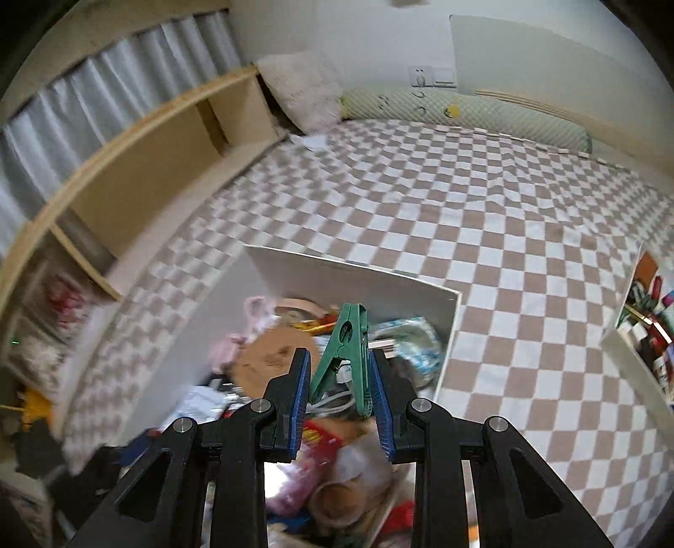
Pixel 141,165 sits 57 cm from the camera.
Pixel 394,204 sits 47 cm from the camera.
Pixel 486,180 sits 46 cm from the camera.
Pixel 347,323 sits 13 cm from the camera.
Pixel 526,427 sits 20 cm from the camera.
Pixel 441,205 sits 44 cm from the camera.
